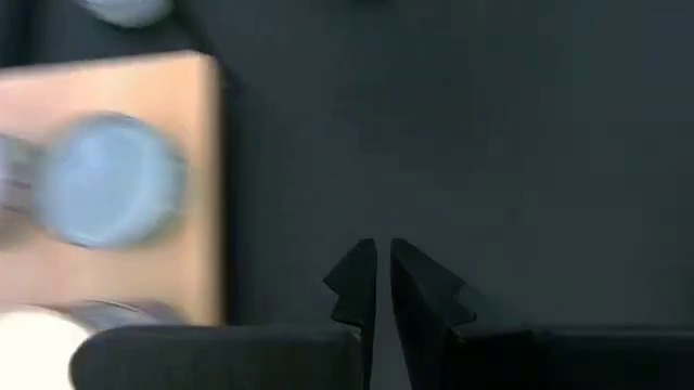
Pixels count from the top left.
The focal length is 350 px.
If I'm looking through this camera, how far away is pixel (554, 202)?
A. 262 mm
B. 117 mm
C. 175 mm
A
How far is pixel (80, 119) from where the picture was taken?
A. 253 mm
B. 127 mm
A
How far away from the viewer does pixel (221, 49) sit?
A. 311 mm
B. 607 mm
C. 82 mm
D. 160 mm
A
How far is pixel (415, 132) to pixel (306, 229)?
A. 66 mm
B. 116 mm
B
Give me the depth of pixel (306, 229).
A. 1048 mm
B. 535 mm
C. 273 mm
C
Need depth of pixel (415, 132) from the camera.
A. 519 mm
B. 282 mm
B
